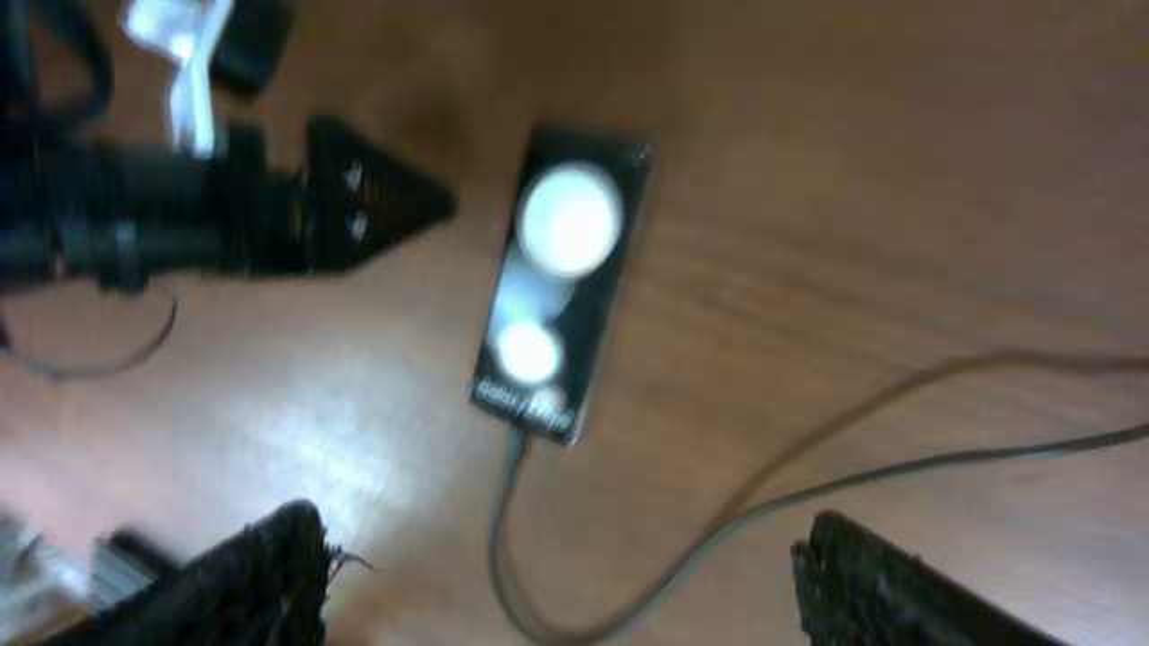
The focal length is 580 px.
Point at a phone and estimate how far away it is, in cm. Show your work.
Position in the image: (559, 284)
Opposite edges: (517, 425), (595, 134)
Size in pixels = √((595 - 517)² + (425 - 134)²) = 301 px
True size ≈ 16.5 cm
Distance = focal length · true size / size in pixels = 580 · 16.5 / 301 = 31.8 cm
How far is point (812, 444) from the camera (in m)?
0.278
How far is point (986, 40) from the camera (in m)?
0.242
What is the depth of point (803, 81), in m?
0.270
